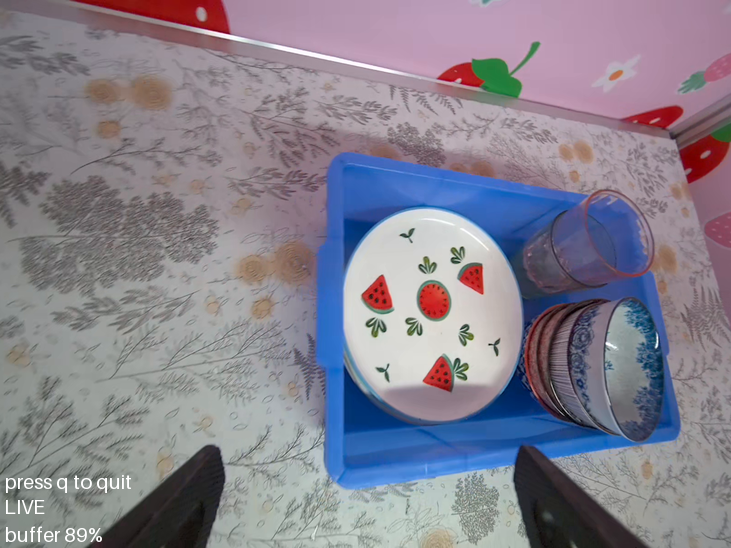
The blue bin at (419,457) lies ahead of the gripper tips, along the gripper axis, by 3.7 inches.
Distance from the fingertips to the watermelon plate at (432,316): 9.5 inches.
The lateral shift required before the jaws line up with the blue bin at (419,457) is 1.5 inches to the right.
